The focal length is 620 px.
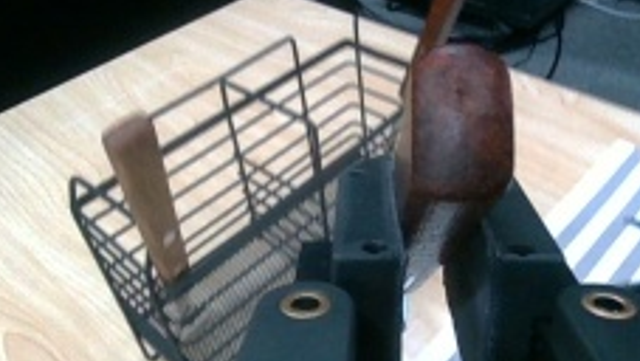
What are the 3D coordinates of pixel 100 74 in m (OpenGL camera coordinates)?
(-0.236, 0.114, -0.677)

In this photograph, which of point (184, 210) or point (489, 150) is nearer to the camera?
point (489, 150)

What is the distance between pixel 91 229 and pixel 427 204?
10.54 inches

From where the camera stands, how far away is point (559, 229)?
0.423 m

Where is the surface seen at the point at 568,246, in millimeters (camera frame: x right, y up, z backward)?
(171, -46, -412)

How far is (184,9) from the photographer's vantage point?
4.059 ft

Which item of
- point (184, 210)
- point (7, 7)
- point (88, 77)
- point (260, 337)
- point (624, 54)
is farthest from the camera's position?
point (624, 54)

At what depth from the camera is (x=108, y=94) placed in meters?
0.644

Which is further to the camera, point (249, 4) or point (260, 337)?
point (249, 4)

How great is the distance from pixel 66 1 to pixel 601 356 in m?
1.124

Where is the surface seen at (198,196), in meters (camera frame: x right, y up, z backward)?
(-0.096, -0.013, -0.502)

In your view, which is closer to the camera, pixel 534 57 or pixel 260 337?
pixel 260 337

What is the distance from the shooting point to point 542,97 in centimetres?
54.8

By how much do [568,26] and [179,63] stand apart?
60.10 inches

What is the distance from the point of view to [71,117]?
0.617m

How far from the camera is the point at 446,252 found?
0.094 m

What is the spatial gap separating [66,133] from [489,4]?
4.688 ft

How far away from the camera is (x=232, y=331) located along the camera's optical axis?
1.290 feet

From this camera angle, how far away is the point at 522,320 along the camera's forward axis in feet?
0.251

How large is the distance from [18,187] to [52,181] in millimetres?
28

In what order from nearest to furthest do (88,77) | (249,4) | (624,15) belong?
1. (88,77)
2. (249,4)
3. (624,15)

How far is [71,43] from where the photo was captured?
107.4cm

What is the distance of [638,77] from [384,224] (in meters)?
1.762
